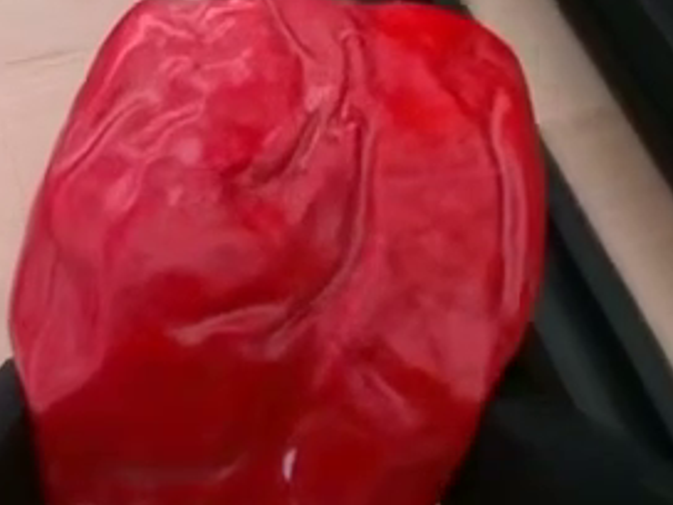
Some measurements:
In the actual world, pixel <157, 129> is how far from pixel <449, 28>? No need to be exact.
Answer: Around 4 centimeters.
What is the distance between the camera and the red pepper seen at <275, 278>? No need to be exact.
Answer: About 8 centimeters from the camera.
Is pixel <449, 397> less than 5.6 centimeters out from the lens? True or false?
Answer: false
